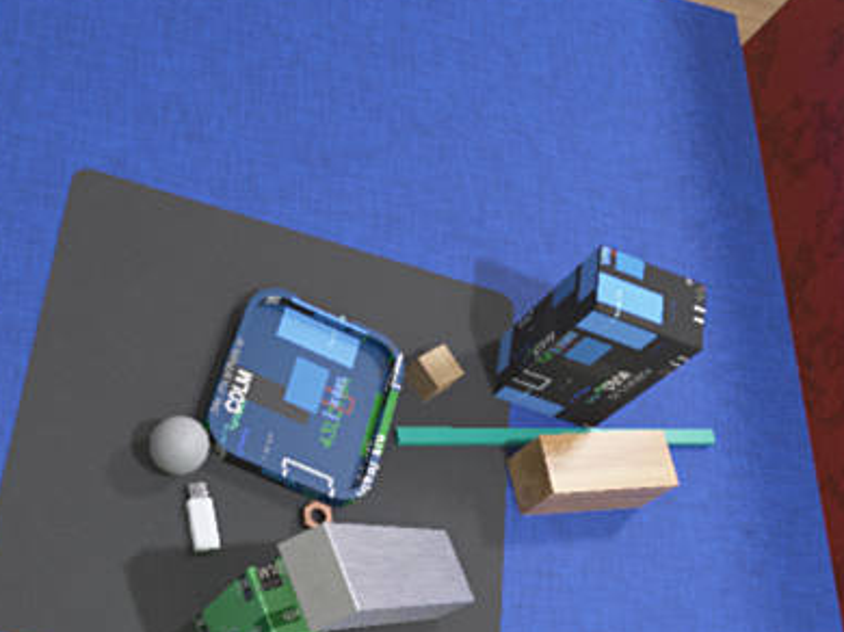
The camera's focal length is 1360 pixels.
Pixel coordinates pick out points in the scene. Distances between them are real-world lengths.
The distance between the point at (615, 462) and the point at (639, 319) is 125 mm.
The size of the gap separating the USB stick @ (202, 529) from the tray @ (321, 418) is 24 mm.
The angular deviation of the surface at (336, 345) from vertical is 89 deg.
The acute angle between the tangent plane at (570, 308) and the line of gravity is 0 deg.
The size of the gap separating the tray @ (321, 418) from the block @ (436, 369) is 8 mm.
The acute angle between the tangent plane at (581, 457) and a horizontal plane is 0 deg.
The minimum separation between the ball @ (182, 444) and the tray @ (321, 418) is 8 mm.
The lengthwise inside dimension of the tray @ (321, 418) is 131 mm.
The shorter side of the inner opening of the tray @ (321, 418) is 117 mm.
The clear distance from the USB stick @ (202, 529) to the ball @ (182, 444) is 8 mm.
